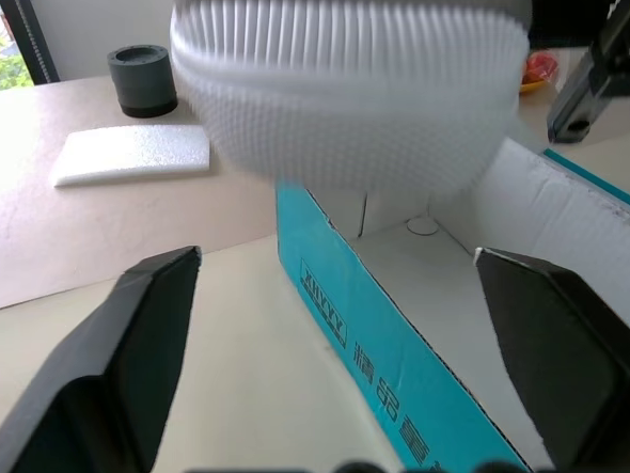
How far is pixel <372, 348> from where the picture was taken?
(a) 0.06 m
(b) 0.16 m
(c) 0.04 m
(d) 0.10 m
b
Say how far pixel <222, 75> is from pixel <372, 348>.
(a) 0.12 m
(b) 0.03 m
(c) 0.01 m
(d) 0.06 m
a
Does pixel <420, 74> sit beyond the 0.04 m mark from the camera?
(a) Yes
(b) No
a
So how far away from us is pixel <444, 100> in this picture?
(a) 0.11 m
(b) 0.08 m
b
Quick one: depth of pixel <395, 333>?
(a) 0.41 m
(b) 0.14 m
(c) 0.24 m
b
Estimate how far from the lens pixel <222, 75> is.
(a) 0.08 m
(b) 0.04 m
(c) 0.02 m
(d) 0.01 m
a
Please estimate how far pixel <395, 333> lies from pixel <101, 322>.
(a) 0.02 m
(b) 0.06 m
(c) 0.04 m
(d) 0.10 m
d
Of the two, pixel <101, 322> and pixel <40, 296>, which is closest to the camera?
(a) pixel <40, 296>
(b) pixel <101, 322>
b
